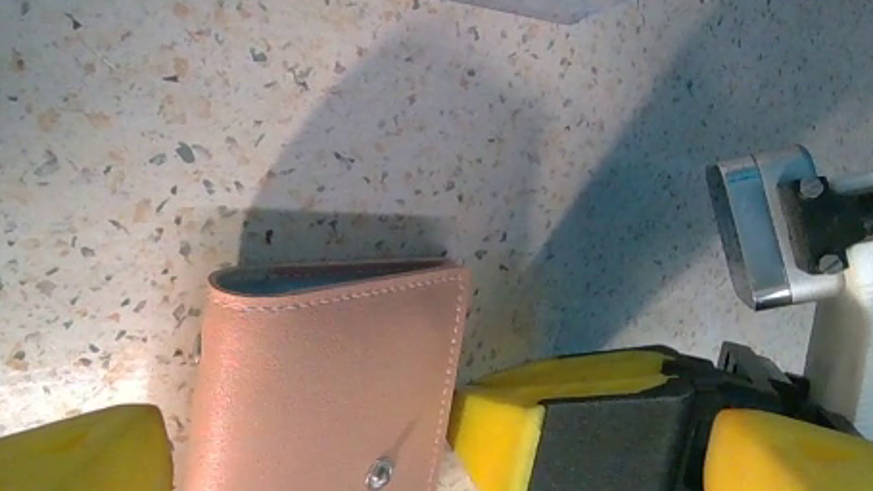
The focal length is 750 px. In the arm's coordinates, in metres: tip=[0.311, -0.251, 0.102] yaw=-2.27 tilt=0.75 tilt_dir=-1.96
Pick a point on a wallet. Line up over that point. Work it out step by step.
Wallet: at (325, 380)
Going straight down, the gripper lands at: (158, 251)
Error right in the picture ≈ 0.027 m
Error up in the picture ≈ -0.032 m
Picture right, in the arm's axes = (cos(yaw), sin(yaw)) = (cos(-2.27), sin(-2.27)) = (-0.644, -0.765)
Picture up, in the arm's axes = (-sin(yaw), cos(yaw)) = (0.765, -0.644)
Move = error right · picture right + error up · picture up = 0.027 · (-0.644, -0.765) + (-0.032) · (0.765, -0.644) = (-0.042, 0.000) m
Goal = tip + move = (0.311, -0.251) + (-0.042, 0.000) = (0.269, -0.251) m
Length of the move = √((-0.042)² + 0.000²) = 0.042 m
Lined up before the move (within 0.02 m)? 0.042 ≥ 0.02, so no
